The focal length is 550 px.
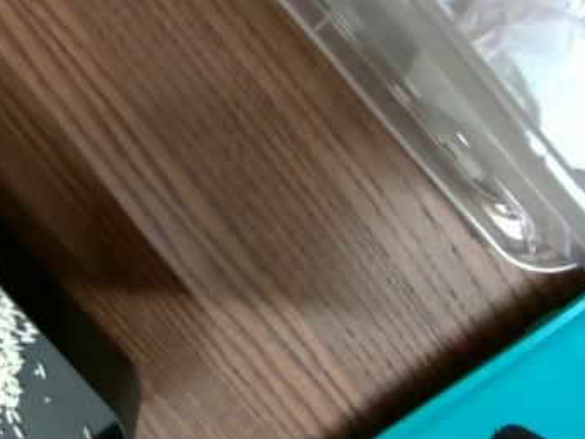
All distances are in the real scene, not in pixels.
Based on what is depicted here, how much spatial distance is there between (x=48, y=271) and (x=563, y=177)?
0.587 feet

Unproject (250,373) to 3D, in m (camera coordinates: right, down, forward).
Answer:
(-0.017, 0.061, 0.215)

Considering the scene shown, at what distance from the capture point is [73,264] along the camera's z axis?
8.10 inches

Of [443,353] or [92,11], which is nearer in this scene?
[92,11]

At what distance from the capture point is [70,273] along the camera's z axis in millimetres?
206

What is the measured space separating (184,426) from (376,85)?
5.92 inches

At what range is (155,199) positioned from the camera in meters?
0.203

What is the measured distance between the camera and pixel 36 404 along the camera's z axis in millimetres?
213

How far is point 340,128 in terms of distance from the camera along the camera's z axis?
0.657ft

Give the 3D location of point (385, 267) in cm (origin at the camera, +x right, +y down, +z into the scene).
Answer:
(3.3, 1.8, 20.9)

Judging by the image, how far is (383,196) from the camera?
20.5 cm

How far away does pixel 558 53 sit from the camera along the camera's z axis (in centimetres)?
18.7

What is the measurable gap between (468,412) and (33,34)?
0.704 ft

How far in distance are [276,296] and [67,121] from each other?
0.101 metres

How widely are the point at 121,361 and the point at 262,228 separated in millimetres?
78

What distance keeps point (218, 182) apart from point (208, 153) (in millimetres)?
11

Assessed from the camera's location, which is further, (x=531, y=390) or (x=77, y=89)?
(x=531, y=390)

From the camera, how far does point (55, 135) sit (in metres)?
0.197

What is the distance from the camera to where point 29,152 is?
0.198m

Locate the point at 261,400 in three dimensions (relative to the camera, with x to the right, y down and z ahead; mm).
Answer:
(-13, 72, 217)
